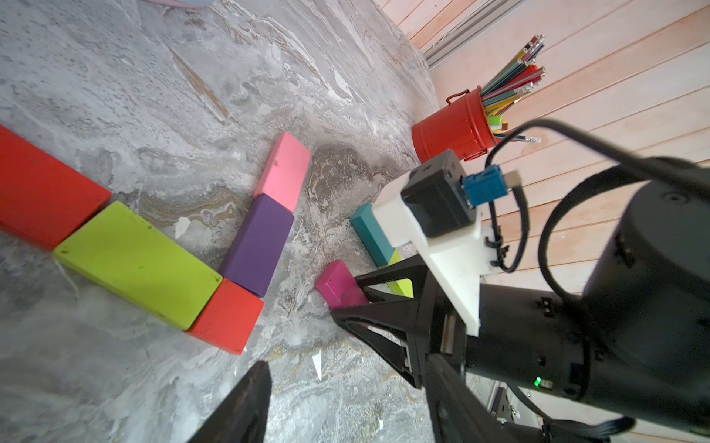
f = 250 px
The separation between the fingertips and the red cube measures 3 in.
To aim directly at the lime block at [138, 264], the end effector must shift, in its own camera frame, up.
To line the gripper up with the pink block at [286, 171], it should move 2 in to the left and 1 in up.
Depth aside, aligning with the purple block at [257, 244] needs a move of 2 in to the left and 0 in up.
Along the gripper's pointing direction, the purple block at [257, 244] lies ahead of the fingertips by 3 in.
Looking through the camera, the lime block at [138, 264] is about 5 in away.
